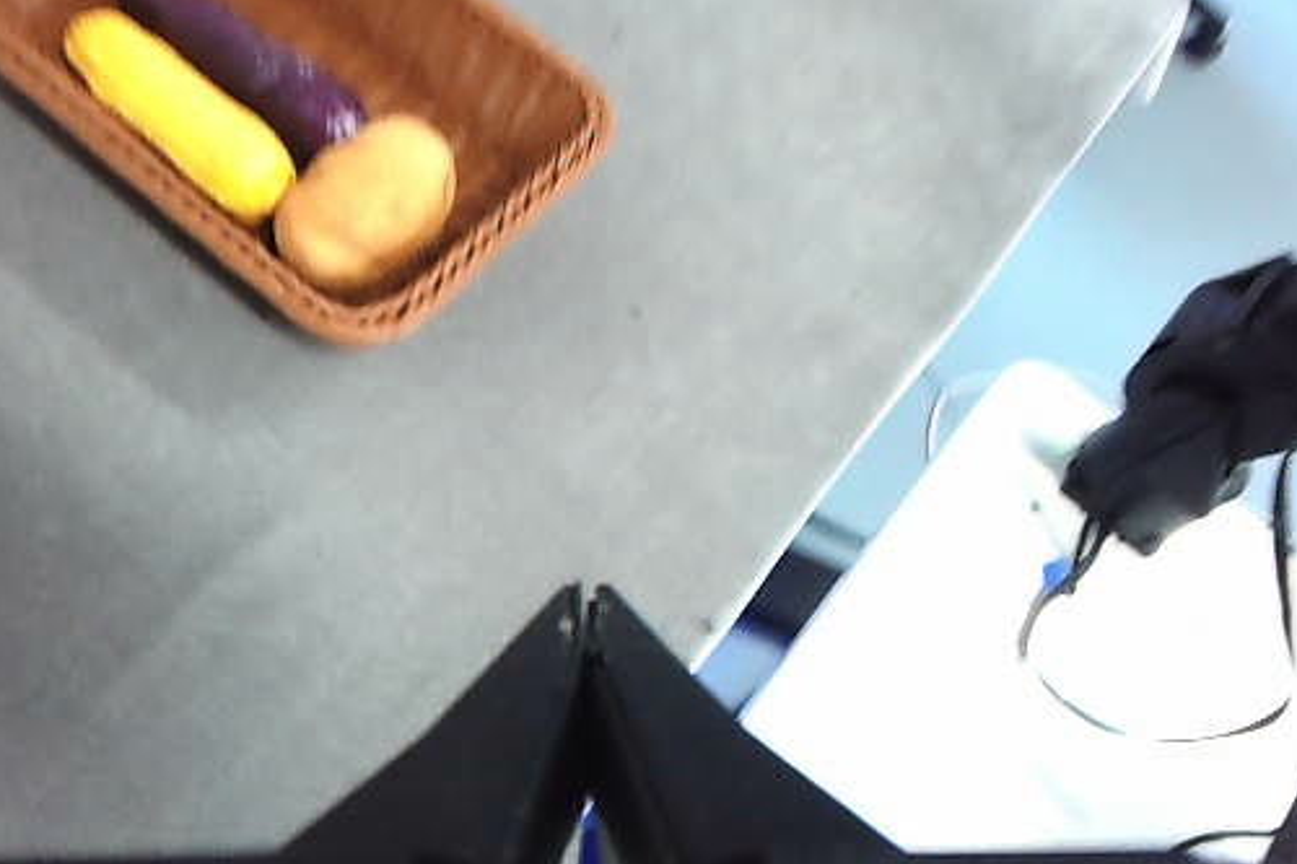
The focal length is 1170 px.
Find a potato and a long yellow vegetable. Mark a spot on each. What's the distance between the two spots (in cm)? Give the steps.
Potato: pixel (364, 201), depth ≈ 51.8 cm
Long yellow vegetable: pixel (180, 115), depth ≈ 52.9 cm
Gap across the image ≈ 9.3 cm
Depth gap = 52.9 − 51.8 = 1.1 cm
Straight-line distance = √(gap across the image² + depth gap²) = √(9.3² + 1.1²) = 9.4 cm
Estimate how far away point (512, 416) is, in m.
0.560
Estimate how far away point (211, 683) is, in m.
0.475
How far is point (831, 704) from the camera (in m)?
0.531
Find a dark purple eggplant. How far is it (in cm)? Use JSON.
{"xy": [242, 55], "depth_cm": 55.5}
